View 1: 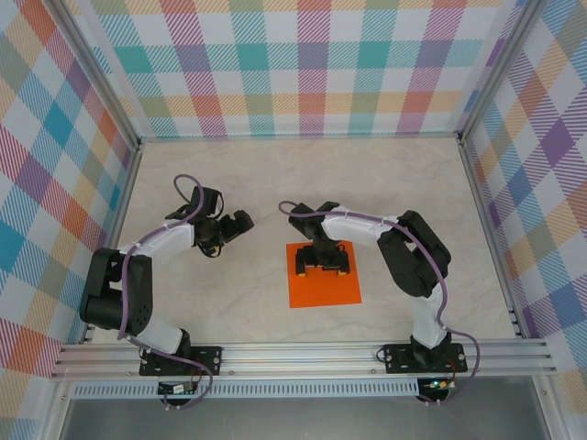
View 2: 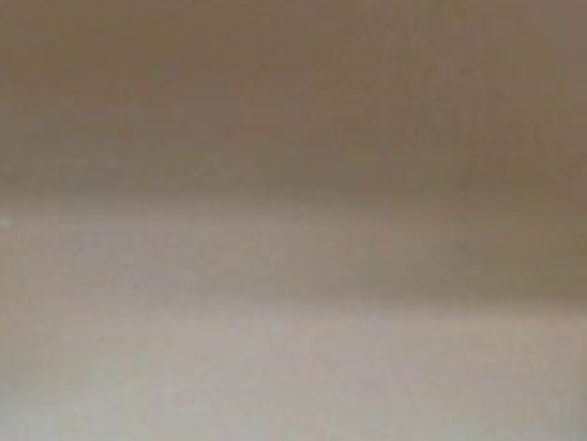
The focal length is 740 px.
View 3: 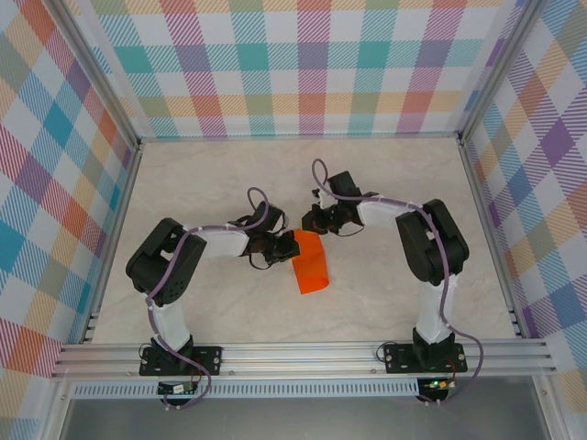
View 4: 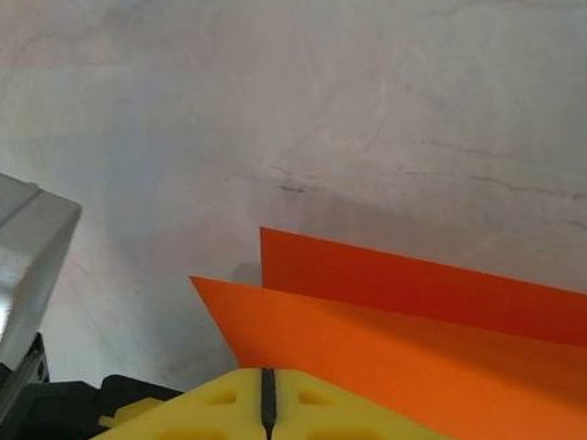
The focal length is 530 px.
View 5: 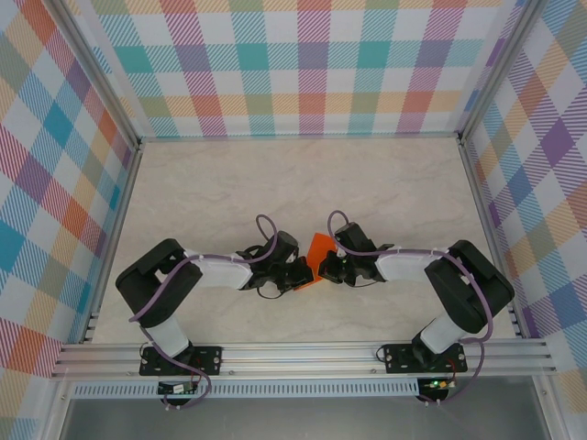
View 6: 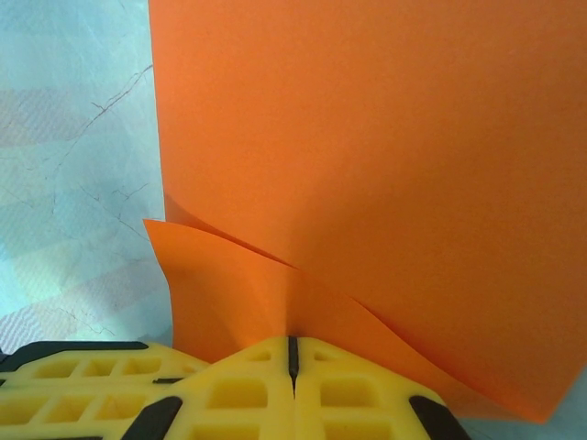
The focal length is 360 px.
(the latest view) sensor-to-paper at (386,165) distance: 6.3 centimetres
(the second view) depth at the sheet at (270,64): 6.3 centimetres
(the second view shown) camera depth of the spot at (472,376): 9.0 centimetres
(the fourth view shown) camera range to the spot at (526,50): 9.2 centimetres
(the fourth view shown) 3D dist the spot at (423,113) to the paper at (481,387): 5.9 centimetres
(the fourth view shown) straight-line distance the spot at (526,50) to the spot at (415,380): 7.6 centimetres
